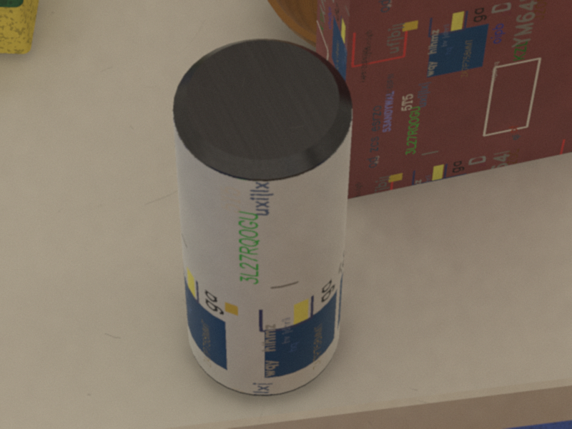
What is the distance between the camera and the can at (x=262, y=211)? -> 53.1 cm
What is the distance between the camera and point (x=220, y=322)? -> 58.9 cm
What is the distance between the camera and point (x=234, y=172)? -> 51.8 cm
